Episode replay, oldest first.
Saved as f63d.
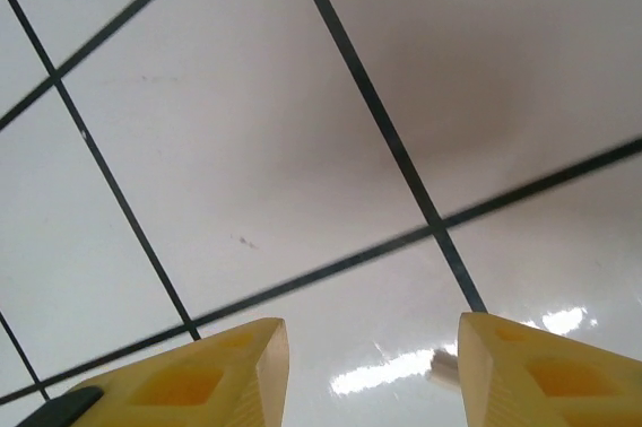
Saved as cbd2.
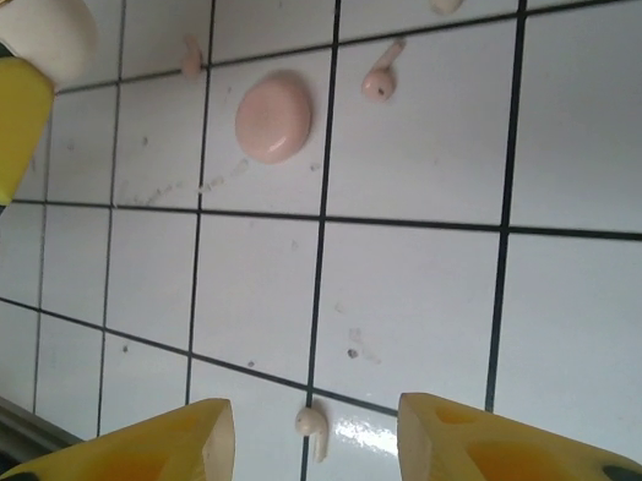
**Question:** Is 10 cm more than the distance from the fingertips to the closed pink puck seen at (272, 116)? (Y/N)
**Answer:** N

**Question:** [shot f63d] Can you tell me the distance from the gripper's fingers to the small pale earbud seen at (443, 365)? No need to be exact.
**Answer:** around 5 cm

